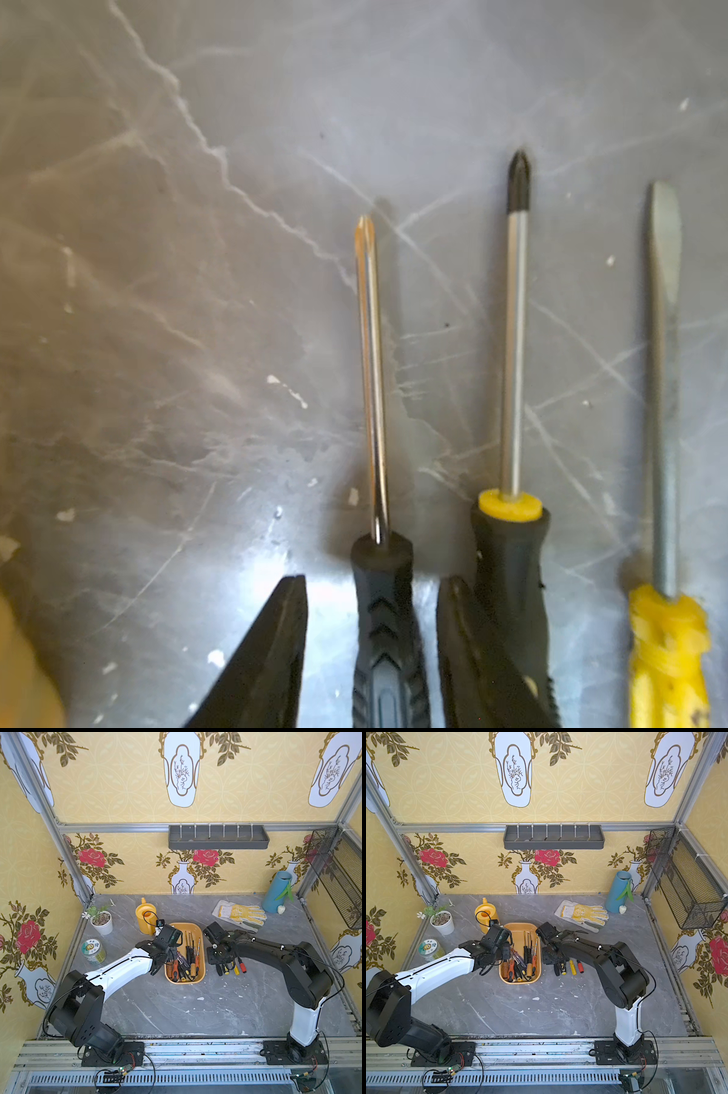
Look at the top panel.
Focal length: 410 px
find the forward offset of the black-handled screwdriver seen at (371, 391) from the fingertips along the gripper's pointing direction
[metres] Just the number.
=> 0.027
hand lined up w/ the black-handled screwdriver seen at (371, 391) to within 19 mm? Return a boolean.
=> false
